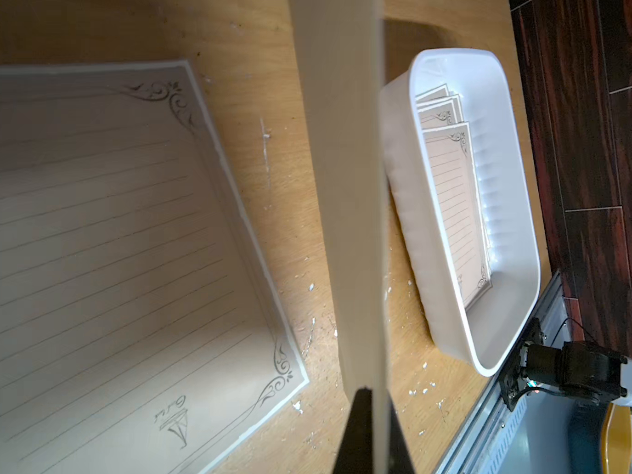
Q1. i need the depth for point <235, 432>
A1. approx. 24.6 cm

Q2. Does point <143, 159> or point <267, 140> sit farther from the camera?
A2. point <267, 140>

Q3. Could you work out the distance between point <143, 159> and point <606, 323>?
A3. approx. 94.7 cm

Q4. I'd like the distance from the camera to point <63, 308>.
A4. approx. 19.6 cm

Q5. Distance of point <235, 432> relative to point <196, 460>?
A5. approx. 2.7 cm

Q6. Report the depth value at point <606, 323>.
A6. approx. 64.6 cm

